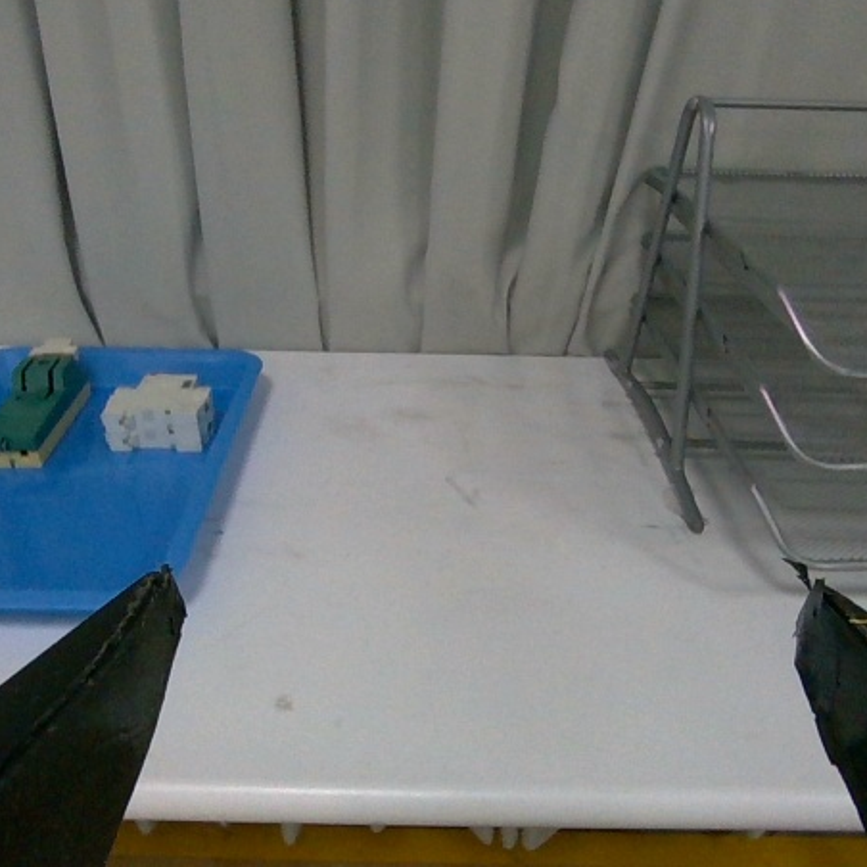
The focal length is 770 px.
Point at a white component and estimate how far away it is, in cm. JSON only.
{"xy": [160, 413], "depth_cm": 58.1}
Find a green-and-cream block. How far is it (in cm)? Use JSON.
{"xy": [37, 409], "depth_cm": 59.1}
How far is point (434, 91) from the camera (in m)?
0.614
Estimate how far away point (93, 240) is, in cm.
68.2
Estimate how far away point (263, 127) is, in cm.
62.2
